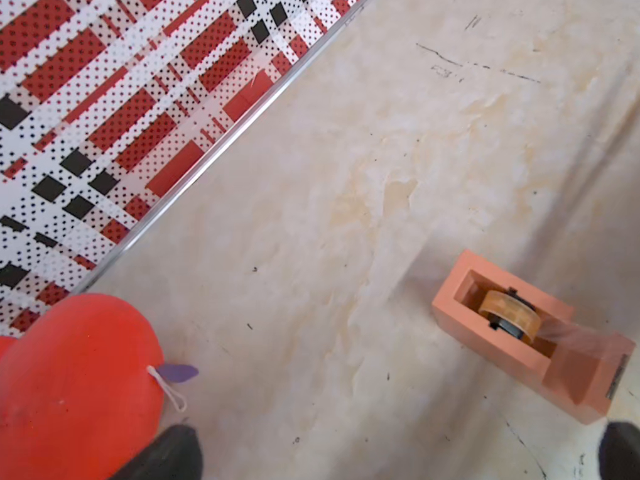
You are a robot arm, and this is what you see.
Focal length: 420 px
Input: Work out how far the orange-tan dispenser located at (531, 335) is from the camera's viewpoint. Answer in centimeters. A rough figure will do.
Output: 24 cm
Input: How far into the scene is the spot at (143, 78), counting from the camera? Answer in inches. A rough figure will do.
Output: 17 in
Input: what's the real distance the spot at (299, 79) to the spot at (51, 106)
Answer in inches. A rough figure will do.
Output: 9 in
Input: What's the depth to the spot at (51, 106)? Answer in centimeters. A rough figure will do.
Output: 40 cm
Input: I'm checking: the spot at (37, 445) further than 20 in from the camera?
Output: no
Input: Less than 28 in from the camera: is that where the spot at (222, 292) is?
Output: yes
